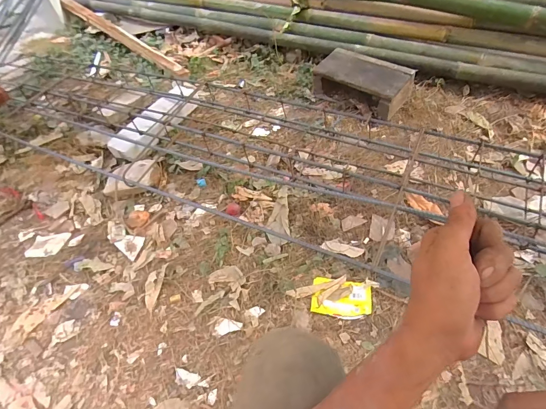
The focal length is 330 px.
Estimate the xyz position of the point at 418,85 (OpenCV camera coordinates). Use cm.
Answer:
(58.0, -47.1, 126.2)

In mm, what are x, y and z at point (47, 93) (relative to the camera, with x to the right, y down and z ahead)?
(-904, -448, 1442)

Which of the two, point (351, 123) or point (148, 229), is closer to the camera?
point (148, 229)

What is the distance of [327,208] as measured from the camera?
3.240 feet

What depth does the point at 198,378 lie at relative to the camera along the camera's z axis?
76.4cm

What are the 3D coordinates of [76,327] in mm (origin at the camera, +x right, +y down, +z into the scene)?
(-487, 310, 885)

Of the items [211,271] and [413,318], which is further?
[211,271]

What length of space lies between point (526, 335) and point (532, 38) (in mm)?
1018

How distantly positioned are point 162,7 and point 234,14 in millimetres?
411

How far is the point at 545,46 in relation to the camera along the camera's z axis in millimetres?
1081

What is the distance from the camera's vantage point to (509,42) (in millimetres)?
1123

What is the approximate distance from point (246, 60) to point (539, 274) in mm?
1427

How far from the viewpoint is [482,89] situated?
1.203 metres

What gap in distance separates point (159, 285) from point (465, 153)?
1002 mm

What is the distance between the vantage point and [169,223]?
1.054 meters

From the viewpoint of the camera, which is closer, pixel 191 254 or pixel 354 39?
pixel 191 254

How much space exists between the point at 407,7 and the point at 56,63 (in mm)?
1560

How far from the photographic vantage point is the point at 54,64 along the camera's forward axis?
1.622m

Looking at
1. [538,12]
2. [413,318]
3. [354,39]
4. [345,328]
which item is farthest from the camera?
[354,39]

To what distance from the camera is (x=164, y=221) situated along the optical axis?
1062 mm

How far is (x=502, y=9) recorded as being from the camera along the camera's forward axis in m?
1.091

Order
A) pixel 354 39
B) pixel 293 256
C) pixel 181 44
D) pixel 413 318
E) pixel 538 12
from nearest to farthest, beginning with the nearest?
pixel 413 318
pixel 293 256
pixel 538 12
pixel 354 39
pixel 181 44

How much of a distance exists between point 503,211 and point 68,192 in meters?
1.385
